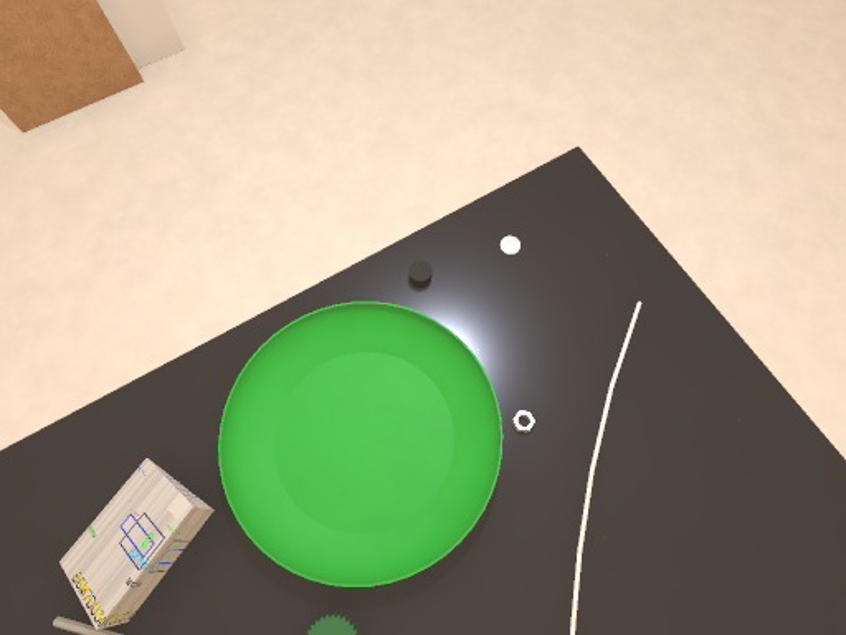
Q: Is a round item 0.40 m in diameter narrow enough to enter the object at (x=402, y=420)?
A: No
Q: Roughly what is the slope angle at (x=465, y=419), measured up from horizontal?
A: Around 23°
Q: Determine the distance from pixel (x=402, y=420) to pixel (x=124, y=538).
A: Around 0.23 m
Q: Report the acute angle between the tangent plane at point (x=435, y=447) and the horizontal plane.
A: Around 0°
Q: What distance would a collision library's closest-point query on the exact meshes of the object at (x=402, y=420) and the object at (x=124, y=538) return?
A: Around 0.02 m
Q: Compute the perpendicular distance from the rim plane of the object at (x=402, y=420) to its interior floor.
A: Around 0.03 m
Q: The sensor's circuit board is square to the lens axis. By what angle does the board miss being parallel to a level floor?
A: Around 22°
